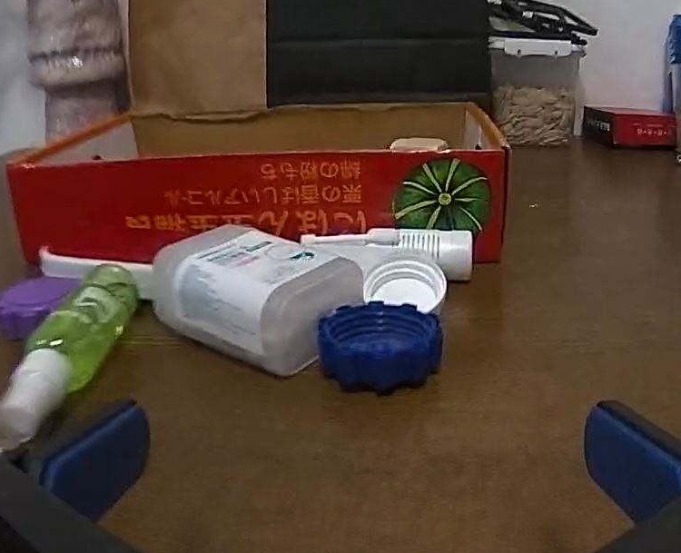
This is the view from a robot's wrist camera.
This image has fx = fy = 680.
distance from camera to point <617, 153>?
approx. 71.1 centimeters

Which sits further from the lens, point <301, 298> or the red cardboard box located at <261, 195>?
the red cardboard box located at <261, 195>

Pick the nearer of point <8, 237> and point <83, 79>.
point <8, 237>

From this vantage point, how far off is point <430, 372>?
approx. 29.2 centimeters

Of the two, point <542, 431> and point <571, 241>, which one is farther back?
point <571, 241>

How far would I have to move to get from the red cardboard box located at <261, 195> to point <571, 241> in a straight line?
approx. 21.2 centimeters

